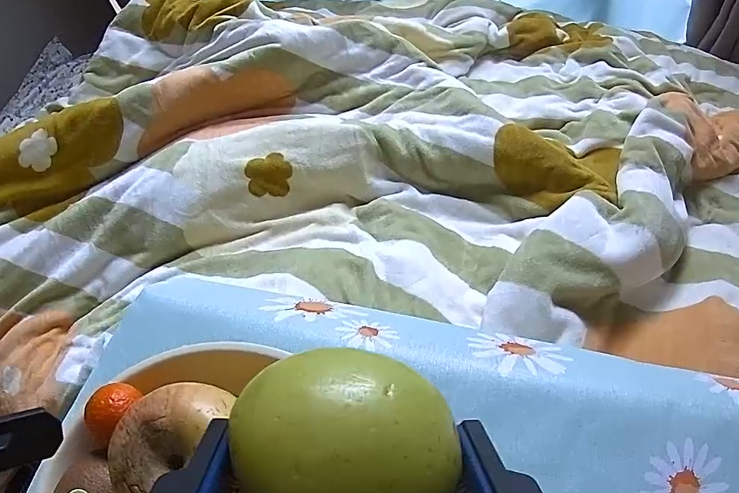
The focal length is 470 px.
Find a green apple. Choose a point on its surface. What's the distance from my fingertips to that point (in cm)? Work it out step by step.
Where the fingertips would meet: at (346, 443), depth ≈ 12.9 cm
Green apple: at (342, 441), depth ≈ 9.4 cm
Forward = object depth - fingertip depth = 9.4 - 12.9 = -3.5 cm
Right of the fingertips ≈ -0.1 cm
Down from the fingertips ≈ -1.1 cm
Straight-line distance = √(forward² + right² + down²) = √((-3.5)² + (-0.1)² + (-1.1)²) = 3.7 cm
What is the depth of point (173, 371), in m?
0.238
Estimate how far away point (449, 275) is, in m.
0.482
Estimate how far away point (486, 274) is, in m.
0.489
